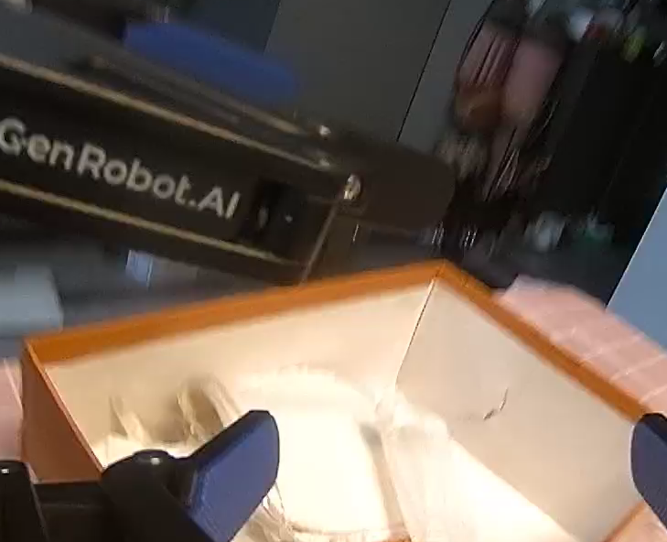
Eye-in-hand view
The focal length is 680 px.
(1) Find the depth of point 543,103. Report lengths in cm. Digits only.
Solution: 292.1
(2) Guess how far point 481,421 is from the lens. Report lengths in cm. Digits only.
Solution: 45.3
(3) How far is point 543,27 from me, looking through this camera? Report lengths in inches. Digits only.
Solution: 111.0
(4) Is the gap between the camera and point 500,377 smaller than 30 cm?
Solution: no
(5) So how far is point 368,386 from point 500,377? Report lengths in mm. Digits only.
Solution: 98
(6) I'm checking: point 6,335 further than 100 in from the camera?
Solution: no
